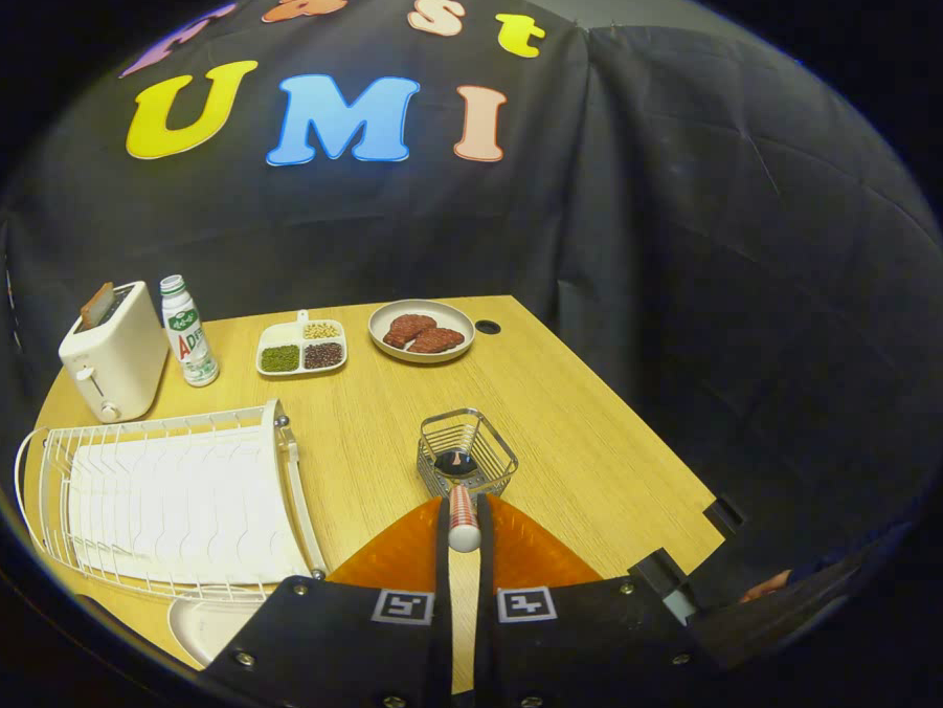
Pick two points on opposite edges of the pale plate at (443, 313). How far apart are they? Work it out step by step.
Real size ≈ 20.3 cm
Edges: (369, 331), (474, 331)
Apparent size = 474 - 369 = 105 px
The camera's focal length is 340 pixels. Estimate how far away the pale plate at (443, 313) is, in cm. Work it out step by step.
Distance from the camera = focal length * real size / apparent size = 340 * 20.3 / 105 = 65.7 cm
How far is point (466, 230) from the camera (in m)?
0.896
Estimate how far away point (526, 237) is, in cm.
98.5
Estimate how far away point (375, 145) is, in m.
0.632
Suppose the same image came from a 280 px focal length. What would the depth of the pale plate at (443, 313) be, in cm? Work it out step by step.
Distance from the camera = focal length * real size / apparent size = 280 * 20.3 / 105 = 54.1 cm
